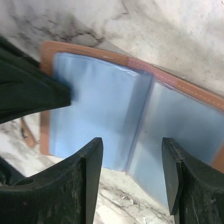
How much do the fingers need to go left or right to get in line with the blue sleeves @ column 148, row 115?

0.5 in right

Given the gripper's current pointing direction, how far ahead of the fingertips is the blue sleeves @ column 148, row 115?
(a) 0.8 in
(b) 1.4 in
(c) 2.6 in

a

